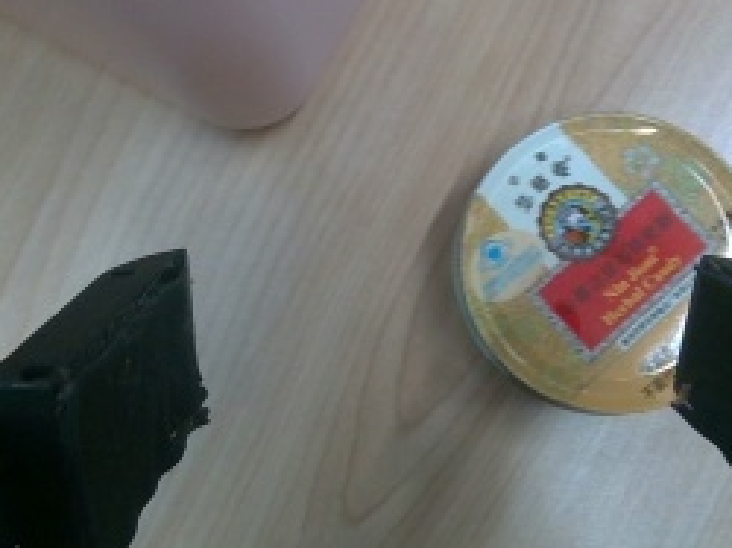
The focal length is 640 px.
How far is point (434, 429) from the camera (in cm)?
16.7
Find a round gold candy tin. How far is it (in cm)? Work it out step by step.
Pixel: (610, 200)
Endpoints: (518, 380), (681, 133)
Size in the image = sqrt((681 - 518)^2 + (380 - 133)^2) = 296 px
True size ≈ 6.9 cm
Depth = focal length * true size / size in the image = 640 * 6.9 / 296 = 14.9 cm
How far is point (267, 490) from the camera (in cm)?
16.9
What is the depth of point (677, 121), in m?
0.170
